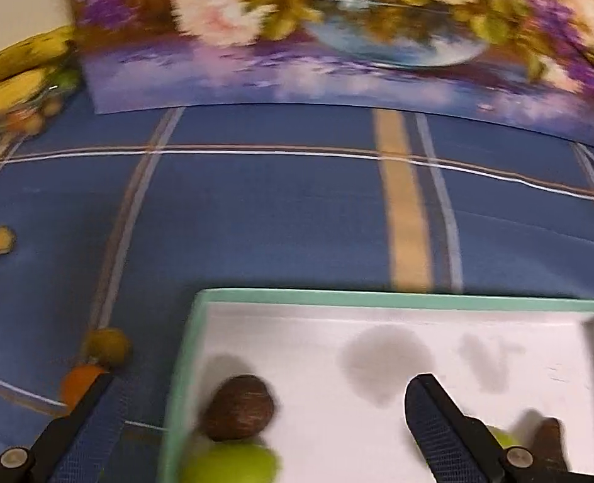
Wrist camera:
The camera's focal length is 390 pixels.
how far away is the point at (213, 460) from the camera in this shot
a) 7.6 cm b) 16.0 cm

b

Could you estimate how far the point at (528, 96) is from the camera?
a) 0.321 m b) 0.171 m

a

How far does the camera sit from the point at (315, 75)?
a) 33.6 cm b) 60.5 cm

a

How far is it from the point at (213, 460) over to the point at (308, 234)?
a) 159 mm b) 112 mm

a

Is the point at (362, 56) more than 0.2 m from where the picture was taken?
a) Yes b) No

a

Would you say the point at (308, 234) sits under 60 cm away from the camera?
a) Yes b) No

a

